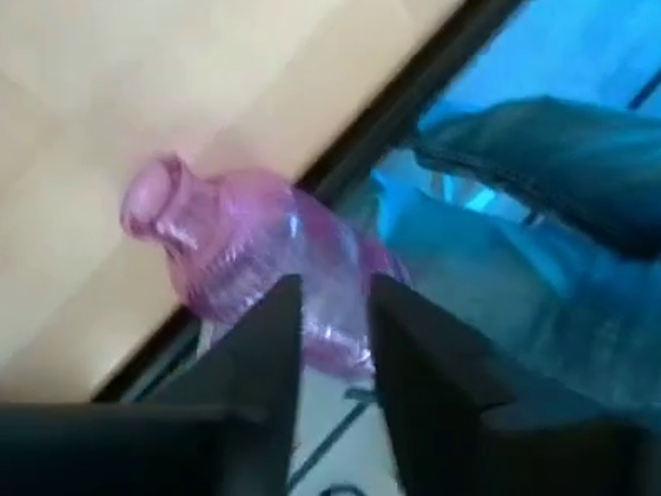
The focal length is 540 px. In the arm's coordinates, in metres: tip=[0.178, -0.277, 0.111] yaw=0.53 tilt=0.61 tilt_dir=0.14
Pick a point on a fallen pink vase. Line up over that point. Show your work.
Fallen pink vase: at (242, 258)
Going straight down, the gripper lands at: (135, 108)
Offset right in the picture ≈ 0.016 m
Offset up in the picture ≈ -0.043 m
Picture right, in the arm's axes = (cos(yaw), sin(yaw)) = (cos(0.53), sin(0.53)) = (0.863, 0.506)
Picture up, in the arm's axes = (-sin(yaw), cos(yaw)) = (-0.506, 0.863)
Move = offset right · picture right + offset up · picture up = 0.016 · (0.863, 0.506) + (-0.043) · (-0.506, 0.863) = (0.036, -0.029) m
Target = tip + move = (0.178, -0.277) + (0.036, -0.029) = (0.214, -0.306) m
Distance to move = √(0.036² + (-0.029)²) = 0.046 m
Lined up before moving (within 0.02 m)? 0.046 ≥ 0.02, so no
